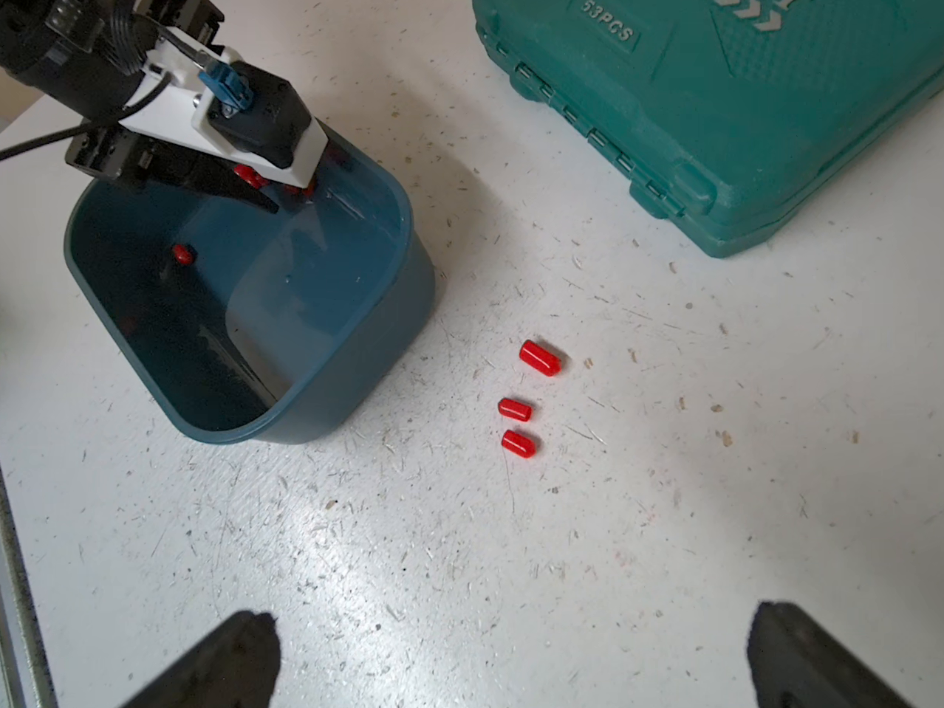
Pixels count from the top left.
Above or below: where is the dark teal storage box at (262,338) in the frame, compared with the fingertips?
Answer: above
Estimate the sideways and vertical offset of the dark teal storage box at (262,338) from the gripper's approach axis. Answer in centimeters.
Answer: left by 16.4, then down by 5.0
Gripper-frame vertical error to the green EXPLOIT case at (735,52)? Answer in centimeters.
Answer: up by 10.5
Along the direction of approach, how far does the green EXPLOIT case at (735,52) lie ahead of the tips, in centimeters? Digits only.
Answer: 22.6
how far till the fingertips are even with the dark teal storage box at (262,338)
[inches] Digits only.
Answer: 9.5
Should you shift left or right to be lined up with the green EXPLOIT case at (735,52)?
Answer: right
